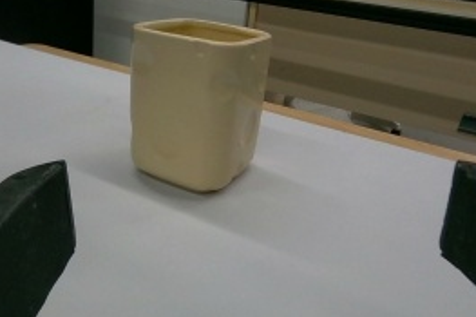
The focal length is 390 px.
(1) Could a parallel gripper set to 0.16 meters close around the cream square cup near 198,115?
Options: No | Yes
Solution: Yes
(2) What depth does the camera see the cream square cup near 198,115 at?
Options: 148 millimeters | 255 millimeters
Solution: 255 millimeters
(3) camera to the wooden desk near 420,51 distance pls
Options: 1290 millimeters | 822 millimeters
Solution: 1290 millimeters
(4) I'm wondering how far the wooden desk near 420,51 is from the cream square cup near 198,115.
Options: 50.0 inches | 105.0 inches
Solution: 50.0 inches
